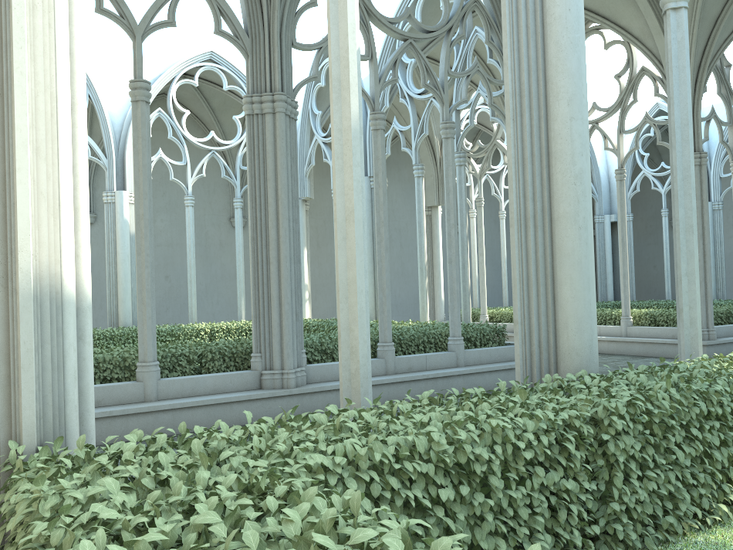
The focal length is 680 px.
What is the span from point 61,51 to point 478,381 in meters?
8.05

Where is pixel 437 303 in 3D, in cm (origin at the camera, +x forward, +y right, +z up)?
(2059, 215, -87)

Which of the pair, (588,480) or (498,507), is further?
(588,480)

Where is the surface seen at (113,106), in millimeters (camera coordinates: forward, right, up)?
(16445, -6095, 4053)

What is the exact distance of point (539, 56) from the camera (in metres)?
4.76

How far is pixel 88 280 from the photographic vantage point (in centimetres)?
320

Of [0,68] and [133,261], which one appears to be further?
[133,261]

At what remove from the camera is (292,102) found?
889 centimetres

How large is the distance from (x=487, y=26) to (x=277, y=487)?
33.9 ft

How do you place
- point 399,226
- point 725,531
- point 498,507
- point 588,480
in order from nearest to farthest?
point 498,507 < point 588,480 < point 725,531 < point 399,226

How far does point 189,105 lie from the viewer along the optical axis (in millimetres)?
20933

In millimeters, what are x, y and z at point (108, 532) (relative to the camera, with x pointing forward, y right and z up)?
(1897, -720, -717)

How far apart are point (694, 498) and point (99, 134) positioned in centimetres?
1885

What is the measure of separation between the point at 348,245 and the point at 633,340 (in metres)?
12.1

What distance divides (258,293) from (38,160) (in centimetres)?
576

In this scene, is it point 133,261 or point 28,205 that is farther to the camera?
point 133,261

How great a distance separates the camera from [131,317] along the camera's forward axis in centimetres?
1577

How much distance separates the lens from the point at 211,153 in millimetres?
17240

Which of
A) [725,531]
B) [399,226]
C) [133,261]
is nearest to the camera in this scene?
[725,531]

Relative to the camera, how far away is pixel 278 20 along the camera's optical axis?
8698 mm

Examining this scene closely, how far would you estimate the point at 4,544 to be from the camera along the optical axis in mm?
2694

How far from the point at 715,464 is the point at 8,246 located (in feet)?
12.8

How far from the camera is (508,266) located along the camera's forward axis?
28.3m
